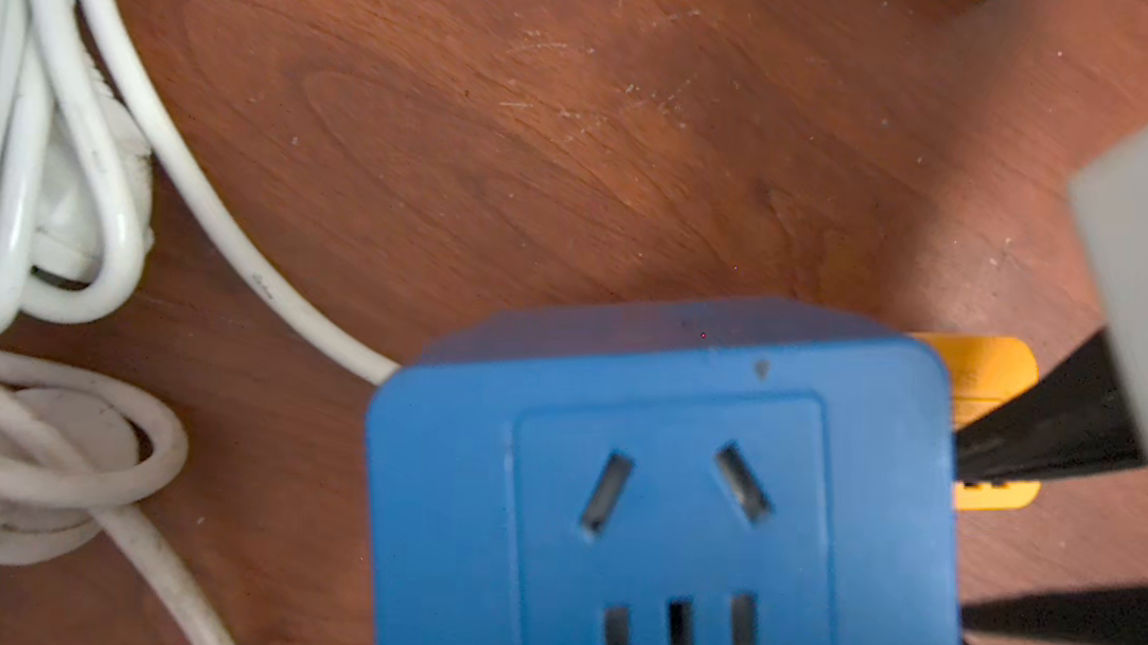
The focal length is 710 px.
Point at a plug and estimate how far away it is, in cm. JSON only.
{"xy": [667, 558], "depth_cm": 7.0}
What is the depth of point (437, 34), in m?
0.221
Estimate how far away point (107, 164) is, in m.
0.166
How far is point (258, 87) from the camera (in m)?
0.208
